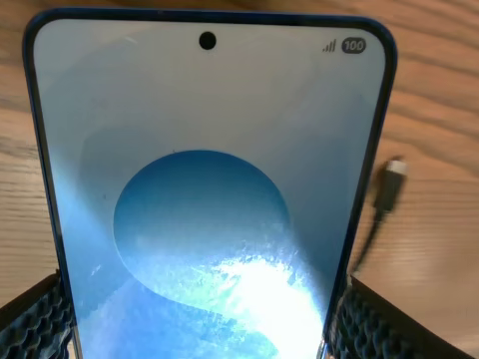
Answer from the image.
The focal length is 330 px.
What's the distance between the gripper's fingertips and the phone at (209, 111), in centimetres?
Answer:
5.5 cm
